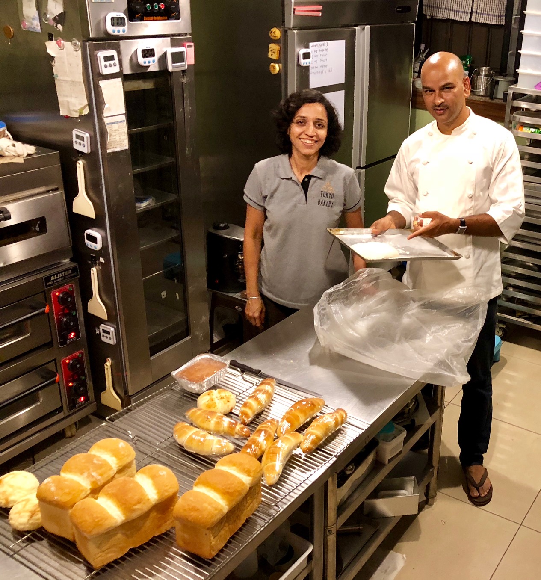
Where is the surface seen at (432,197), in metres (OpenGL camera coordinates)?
(0.57, 0.33, -2.25)

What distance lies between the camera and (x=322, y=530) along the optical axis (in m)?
1.67

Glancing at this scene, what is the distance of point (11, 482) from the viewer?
1.34 metres

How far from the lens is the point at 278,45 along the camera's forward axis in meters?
3.01

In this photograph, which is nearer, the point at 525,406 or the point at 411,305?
the point at 411,305

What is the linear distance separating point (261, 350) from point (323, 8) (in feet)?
6.38

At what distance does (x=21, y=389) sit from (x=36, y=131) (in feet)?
3.52

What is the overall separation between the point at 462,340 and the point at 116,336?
153 cm

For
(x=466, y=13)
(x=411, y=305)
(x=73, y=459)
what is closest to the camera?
(x=73, y=459)

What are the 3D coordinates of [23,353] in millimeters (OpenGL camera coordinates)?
(-1005, -256, -2584)

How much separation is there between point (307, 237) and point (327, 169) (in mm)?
268

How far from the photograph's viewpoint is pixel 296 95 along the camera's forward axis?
2.40m

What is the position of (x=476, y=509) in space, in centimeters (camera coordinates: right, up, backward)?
(79, -85, -246)

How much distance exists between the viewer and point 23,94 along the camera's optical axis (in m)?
2.62

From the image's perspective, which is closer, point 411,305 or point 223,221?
point 411,305

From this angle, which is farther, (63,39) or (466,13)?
(466,13)

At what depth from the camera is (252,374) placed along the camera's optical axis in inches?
72.0

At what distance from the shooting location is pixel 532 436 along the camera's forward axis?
2871mm

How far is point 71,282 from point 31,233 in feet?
0.91

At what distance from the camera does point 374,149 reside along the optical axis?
12.5 feet

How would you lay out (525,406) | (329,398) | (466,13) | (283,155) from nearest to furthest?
(329,398), (283,155), (525,406), (466,13)

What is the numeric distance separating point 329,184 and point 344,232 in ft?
0.94

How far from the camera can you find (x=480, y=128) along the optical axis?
216 centimetres
